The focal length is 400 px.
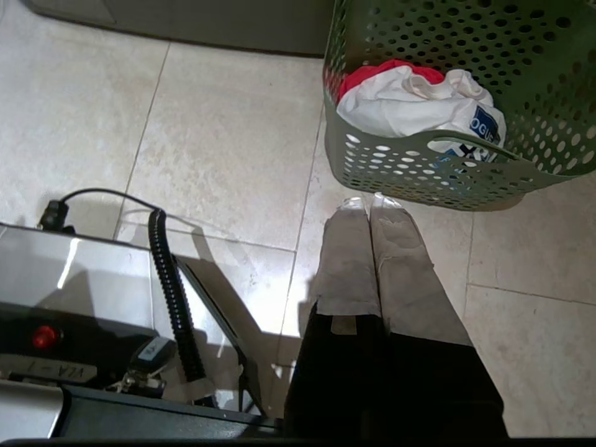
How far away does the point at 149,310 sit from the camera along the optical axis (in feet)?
1.69

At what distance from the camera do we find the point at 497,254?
2.516 ft

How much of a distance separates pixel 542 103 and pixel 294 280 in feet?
1.75

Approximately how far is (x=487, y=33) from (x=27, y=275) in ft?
2.42

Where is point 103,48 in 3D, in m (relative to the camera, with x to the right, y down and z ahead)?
(-0.391, -0.356, 0.858)

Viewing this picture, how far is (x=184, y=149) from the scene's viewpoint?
81.4 cm

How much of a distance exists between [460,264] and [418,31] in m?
0.43

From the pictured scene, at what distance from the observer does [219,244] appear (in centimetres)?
77.7

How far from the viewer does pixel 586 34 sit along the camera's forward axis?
1.786 feet

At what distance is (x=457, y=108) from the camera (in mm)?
651

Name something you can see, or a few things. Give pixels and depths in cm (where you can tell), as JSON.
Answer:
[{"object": "basket", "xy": [557, 81], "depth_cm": 61.6}, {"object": "laundry", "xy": [408, 102]}]

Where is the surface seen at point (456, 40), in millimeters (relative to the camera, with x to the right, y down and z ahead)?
(265, -307, 655)

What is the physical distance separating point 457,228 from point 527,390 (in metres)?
0.33

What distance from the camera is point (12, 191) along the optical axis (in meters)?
0.80

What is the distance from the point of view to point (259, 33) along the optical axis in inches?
31.16
